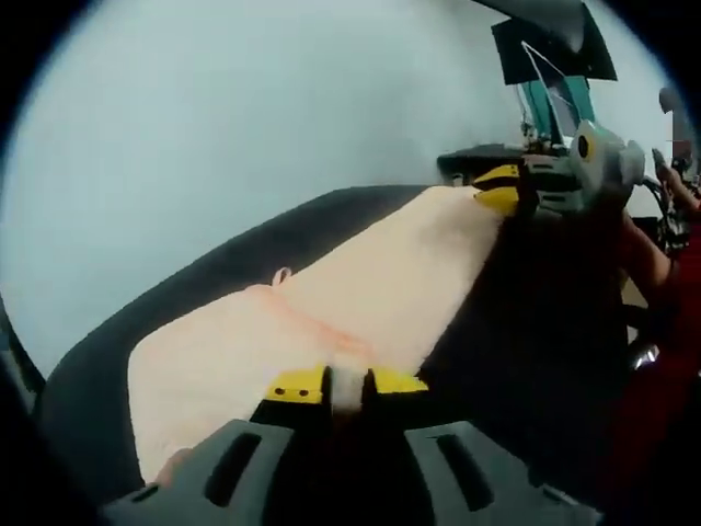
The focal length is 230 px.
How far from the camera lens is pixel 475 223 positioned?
0.256 metres

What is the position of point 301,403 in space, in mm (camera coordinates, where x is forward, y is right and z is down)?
(73, -20, 52)

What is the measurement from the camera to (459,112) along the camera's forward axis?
108.6cm

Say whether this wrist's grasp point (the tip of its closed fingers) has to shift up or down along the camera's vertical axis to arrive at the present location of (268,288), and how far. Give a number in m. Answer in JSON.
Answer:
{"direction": "up", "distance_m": 0.026}

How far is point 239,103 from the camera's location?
42.9 centimetres

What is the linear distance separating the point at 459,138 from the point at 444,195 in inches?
43.41

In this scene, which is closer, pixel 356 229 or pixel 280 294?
pixel 280 294

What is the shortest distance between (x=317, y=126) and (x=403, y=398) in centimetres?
70.7

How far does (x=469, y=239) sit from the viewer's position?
0.228 m

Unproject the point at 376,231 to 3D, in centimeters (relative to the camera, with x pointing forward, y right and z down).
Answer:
(30.1, 2.8, -4.2)

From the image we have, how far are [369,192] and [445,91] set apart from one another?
0.995m

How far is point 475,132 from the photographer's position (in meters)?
1.281

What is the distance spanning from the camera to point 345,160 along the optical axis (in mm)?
700

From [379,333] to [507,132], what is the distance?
2.384 meters

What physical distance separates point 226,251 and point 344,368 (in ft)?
1.356

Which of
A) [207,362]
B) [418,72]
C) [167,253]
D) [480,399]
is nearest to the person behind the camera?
[480,399]

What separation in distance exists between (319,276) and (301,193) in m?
0.468

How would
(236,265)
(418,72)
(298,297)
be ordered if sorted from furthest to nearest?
(418,72), (236,265), (298,297)

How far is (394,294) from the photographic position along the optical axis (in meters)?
0.180

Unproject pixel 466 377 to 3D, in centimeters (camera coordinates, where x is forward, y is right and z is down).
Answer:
(10.3, 6.0, 6.1)

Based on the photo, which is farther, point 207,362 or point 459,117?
point 459,117

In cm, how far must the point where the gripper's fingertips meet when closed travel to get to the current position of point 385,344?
2.5

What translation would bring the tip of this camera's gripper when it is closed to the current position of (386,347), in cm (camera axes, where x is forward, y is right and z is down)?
(1.0, 2.2, 0.1)

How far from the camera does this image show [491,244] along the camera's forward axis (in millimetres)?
207

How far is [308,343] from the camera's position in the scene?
0.135m

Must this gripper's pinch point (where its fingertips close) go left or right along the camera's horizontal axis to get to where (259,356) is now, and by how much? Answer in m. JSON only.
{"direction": "left", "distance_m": 0.059}

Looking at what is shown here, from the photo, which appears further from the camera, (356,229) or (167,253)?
(167,253)
